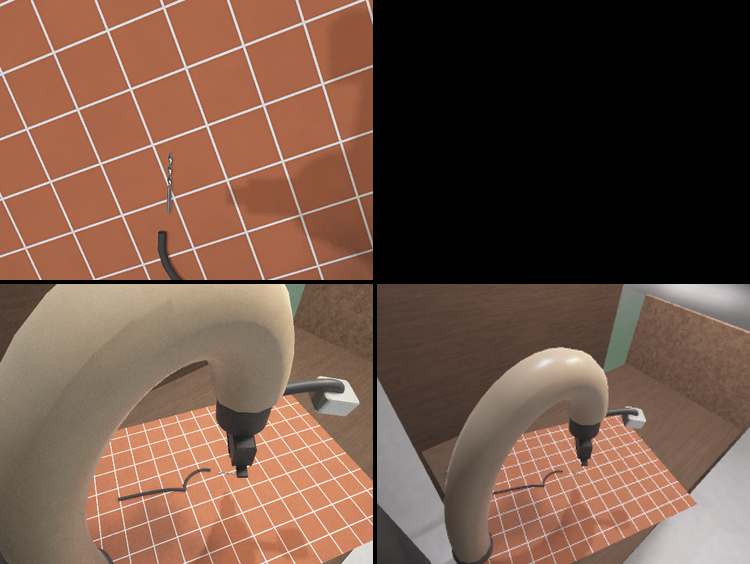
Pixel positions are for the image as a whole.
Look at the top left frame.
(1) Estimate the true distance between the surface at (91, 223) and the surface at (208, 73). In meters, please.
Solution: 0.160 m
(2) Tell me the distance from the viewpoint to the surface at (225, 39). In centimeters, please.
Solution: 27.9 cm
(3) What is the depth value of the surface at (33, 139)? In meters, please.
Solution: 0.314 m
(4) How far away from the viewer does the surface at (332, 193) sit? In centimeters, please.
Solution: 28.0 cm
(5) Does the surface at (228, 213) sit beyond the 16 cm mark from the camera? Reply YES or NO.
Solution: YES
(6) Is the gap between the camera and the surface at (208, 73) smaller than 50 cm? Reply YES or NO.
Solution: YES
